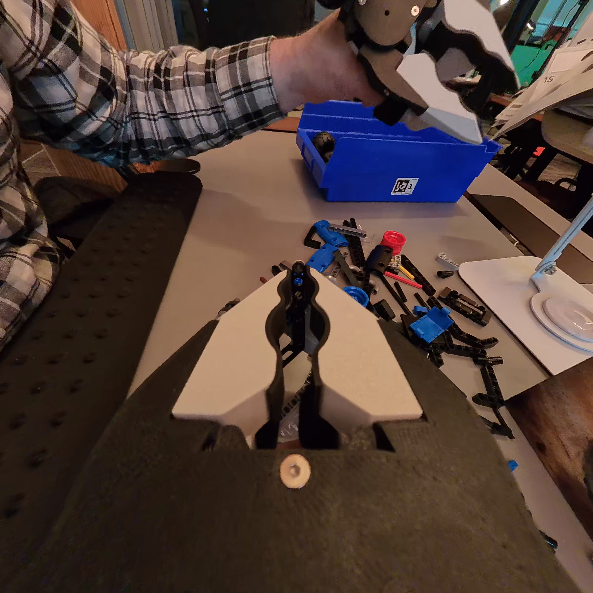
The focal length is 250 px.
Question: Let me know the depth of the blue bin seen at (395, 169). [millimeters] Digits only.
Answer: 401

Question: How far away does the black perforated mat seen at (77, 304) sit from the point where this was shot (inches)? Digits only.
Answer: 8.8

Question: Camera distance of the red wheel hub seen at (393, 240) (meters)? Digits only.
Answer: 0.352

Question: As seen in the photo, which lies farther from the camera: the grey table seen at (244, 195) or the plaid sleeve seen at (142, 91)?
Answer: grey table

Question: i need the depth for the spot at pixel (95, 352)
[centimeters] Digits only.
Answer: 19.8

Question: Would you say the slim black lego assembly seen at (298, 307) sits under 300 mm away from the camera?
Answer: Yes.

